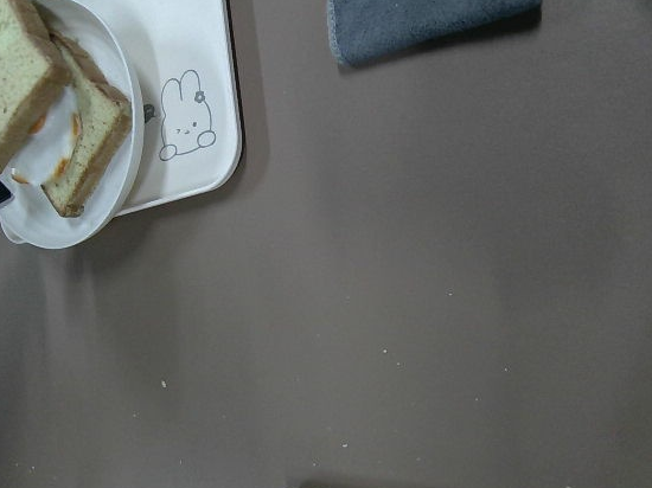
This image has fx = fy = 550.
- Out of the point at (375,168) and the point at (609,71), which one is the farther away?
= point at (375,168)
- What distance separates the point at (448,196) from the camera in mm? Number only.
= 319
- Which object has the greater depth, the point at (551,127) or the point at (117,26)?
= point at (117,26)
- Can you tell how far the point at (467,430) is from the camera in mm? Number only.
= 311
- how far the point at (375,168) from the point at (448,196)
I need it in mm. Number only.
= 51
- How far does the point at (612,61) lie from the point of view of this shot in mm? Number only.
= 278
